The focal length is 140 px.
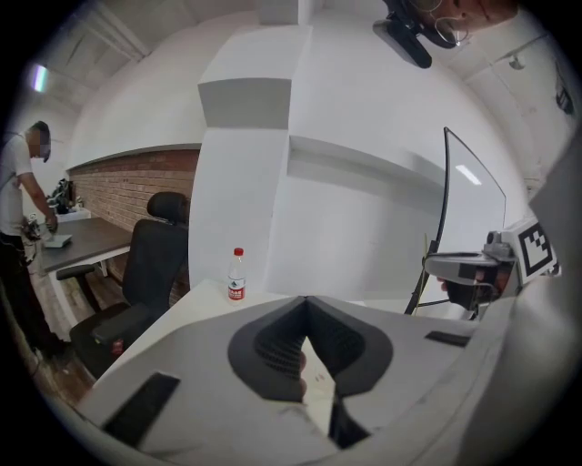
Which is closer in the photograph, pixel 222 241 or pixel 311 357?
pixel 311 357

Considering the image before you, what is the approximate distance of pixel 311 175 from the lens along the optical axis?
697 mm

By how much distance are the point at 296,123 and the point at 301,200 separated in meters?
0.38

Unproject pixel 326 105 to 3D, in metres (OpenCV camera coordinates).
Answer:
(0.146, -0.599, 0.503)

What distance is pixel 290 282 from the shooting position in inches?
30.55

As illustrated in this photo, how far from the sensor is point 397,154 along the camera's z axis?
0.54 metres

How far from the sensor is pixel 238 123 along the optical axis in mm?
486

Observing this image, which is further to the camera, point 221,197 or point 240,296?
point 221,197

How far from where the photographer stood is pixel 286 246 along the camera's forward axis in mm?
748

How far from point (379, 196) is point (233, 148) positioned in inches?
31.42

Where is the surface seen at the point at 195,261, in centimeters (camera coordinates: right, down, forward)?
(-49.7, 14.9, 58.6)

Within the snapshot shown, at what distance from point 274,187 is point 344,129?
1.391 feet

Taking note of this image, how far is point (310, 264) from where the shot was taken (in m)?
0.76

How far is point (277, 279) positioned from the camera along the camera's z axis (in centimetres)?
77.3

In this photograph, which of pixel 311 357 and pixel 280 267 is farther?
pixel 280 267

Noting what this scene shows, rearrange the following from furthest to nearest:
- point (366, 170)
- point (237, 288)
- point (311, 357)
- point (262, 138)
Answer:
point (366, 170) → point (262, 138) → point (237, 288) → point (311, 357)

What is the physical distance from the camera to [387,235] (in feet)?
2.44

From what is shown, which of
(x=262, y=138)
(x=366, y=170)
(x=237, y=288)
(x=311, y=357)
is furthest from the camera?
(x=366, y=170)

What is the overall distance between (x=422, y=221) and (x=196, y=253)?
53.67 inches

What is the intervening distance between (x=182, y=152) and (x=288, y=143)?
29.95 inches

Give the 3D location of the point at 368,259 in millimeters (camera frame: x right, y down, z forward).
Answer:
(444, 170, 763)

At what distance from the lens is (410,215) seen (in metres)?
0.73

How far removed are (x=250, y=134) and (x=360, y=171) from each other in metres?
0.59
